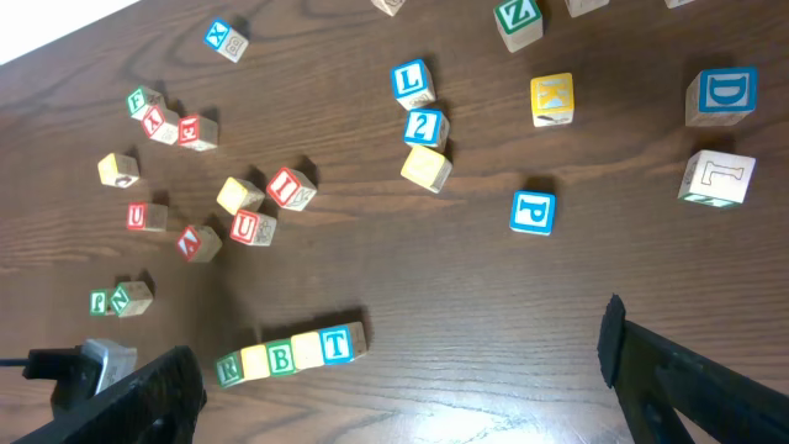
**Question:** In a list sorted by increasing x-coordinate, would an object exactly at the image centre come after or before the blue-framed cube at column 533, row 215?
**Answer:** before

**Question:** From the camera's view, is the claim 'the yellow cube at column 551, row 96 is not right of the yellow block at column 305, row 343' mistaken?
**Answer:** yes

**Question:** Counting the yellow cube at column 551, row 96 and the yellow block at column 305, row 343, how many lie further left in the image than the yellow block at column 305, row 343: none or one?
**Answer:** none

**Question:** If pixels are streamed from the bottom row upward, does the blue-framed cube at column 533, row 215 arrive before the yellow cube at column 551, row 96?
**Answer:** yes

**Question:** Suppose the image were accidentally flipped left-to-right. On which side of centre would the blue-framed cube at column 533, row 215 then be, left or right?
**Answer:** left

